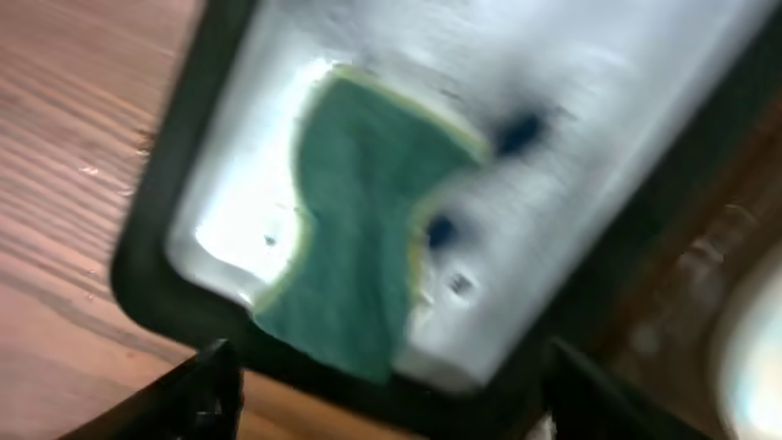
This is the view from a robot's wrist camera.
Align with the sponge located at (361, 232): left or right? left
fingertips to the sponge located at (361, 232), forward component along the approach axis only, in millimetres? about 67 mm
